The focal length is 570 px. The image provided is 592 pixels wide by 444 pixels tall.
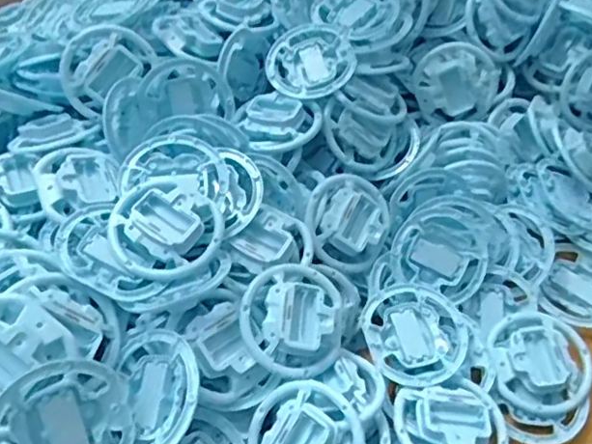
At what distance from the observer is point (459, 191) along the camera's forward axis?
637mm

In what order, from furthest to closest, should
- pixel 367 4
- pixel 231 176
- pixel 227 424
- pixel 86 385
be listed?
pixel 367 4 → pixel 231 176 → pixel 227 424 → pixel 86 385

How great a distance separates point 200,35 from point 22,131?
0.749 ft

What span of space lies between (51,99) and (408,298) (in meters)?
0.452

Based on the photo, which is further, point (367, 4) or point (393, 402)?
point (367, 4)

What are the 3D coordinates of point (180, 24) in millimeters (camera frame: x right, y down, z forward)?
(-136, -232, 675)

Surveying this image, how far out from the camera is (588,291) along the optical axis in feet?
2.089

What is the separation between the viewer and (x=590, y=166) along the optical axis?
2.184 ft

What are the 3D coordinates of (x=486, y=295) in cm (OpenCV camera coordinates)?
(20.7, 8.0, 62.3)

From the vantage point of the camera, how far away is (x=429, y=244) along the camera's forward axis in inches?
24.14

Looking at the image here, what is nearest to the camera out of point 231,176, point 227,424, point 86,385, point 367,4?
point 86,385

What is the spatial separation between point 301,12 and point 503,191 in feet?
1.050

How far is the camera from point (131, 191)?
0.547m

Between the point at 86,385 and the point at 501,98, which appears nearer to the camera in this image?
the point at 86,385

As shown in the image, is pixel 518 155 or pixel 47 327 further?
pixel 518 155

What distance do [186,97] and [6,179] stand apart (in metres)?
0.202

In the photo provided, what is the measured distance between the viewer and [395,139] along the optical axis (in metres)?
0.707

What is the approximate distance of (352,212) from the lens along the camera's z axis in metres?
0.598

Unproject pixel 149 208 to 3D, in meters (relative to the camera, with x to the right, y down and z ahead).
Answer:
(-0.135, -0.012, 0.529)

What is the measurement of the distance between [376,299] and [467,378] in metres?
0.118

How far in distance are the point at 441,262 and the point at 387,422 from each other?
0.599 ft

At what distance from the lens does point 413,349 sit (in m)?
0.569

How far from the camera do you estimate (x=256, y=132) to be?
63.2 cm
